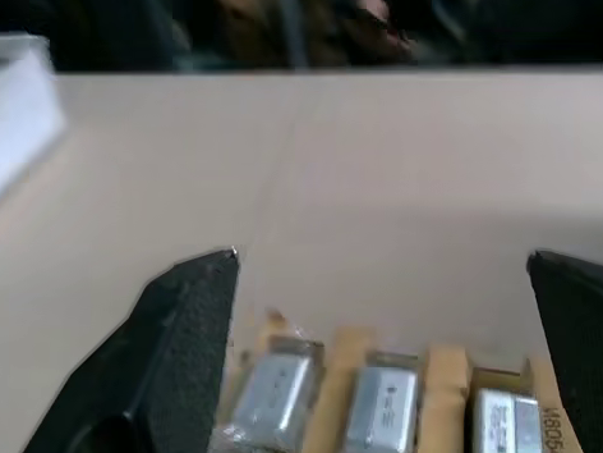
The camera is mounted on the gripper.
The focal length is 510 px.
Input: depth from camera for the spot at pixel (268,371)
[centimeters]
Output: 21.0 cm
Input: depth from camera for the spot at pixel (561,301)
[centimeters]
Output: 8.6 cm
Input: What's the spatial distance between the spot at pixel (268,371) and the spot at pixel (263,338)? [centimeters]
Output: 2.2 cm
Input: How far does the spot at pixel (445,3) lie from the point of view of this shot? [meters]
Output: 0.829 m
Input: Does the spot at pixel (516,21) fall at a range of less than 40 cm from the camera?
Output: No
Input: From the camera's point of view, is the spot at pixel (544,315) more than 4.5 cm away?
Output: Yes
